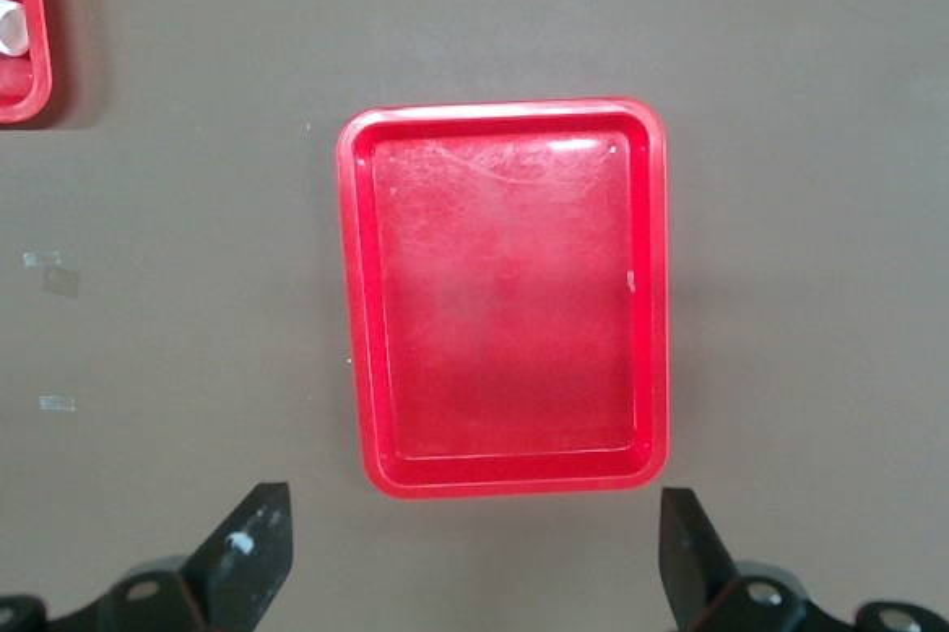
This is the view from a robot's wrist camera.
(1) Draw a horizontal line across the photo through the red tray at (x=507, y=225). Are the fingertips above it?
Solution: no
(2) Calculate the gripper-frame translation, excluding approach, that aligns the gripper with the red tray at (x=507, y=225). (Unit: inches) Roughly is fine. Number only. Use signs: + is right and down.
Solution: (+0, -2)
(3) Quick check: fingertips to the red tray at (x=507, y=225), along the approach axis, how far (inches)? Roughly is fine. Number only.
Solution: 15
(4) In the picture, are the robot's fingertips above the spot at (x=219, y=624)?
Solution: yes
